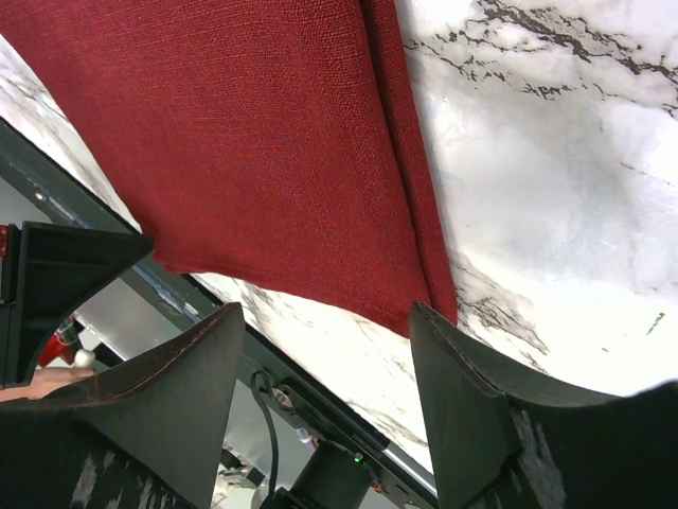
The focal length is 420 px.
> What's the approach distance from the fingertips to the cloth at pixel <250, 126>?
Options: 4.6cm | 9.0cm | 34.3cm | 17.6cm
9.0cm
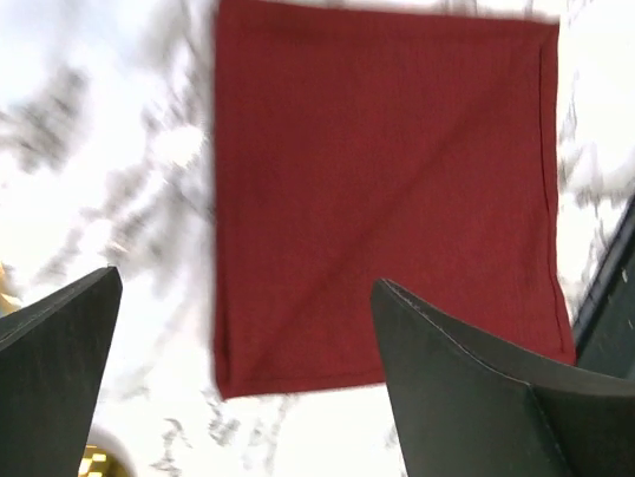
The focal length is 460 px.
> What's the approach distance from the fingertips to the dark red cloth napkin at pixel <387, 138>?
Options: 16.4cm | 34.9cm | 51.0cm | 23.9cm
16.4cm
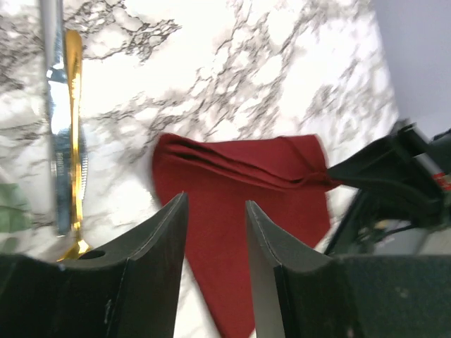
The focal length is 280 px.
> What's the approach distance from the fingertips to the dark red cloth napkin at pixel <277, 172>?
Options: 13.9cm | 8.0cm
13.9cm
